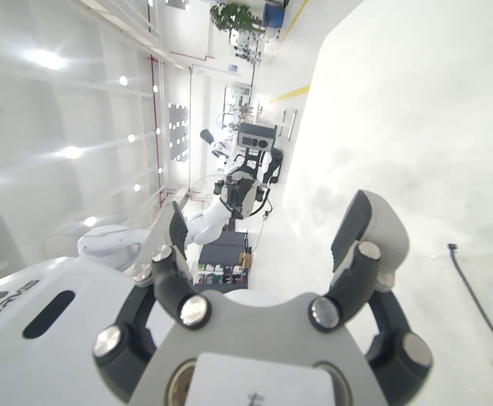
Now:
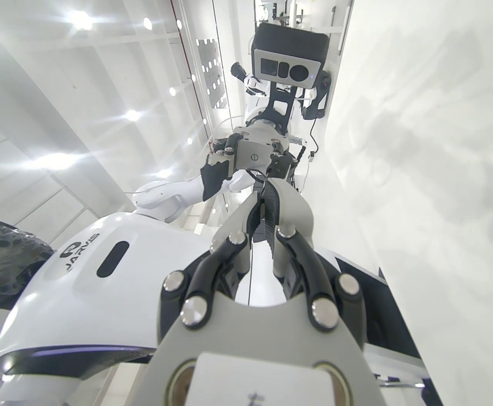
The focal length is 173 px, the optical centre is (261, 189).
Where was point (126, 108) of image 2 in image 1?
[68, 145]
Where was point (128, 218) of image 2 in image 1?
[78, 263]
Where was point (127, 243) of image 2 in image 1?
[72, 294]
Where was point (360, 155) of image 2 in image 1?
[310, 213]
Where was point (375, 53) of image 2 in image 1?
[314, 152]
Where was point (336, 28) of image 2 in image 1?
[286, 124]
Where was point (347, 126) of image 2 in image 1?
[299, 192]
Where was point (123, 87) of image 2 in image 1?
[72, 124]
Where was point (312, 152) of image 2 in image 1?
[266, 212]
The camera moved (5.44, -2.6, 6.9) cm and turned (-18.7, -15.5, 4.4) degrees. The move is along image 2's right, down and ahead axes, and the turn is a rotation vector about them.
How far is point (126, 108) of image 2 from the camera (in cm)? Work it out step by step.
Match in image 1: (68, 145)
Lens distortion: small
With the camera's turn undone = (68, 145) rotated by (18.7, 15.5, -4.4) degrees = (132, 108)
Disparity in x = 132 - 126 = 6 px, too small to triangulate
Depth: about 435.5 cm
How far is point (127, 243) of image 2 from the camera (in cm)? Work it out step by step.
Match in image 1: (72, 294)
Lens distortion: small
With the camera's turn undone = (72, 294) rotated by (18.7, 15.5, -4.4) degrees = (171, 224)
Disparity in x = 171 - 127 = 44 px
Pixels from centre = 171 - 261 = -90 px
Depth = (focal length * move right - pixels from centre * move ahead) / disparity = (173 * 5.44 - (-90) * 6.9) / 44 = (941.12 - (-621)) / 44 = 1562.12 / 44 = 35.5 cm
